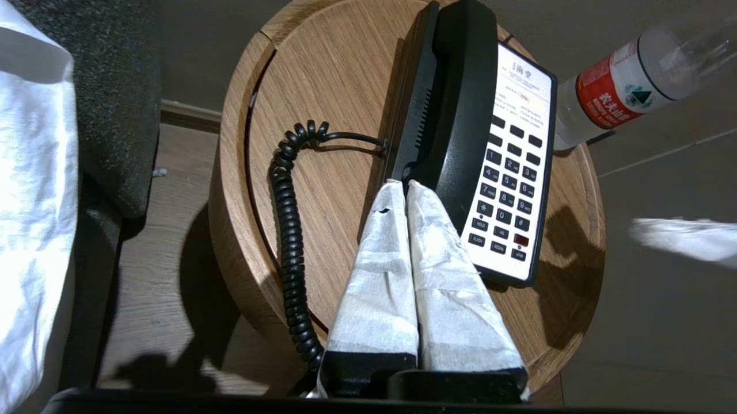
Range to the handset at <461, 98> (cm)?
25.8 cm

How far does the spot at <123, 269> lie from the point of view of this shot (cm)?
74.0 cm

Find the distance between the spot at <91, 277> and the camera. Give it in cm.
49.3 cm

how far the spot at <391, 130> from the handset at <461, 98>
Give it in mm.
61 mm

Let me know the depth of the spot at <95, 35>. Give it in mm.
282 mm

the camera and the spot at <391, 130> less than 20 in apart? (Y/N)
Y

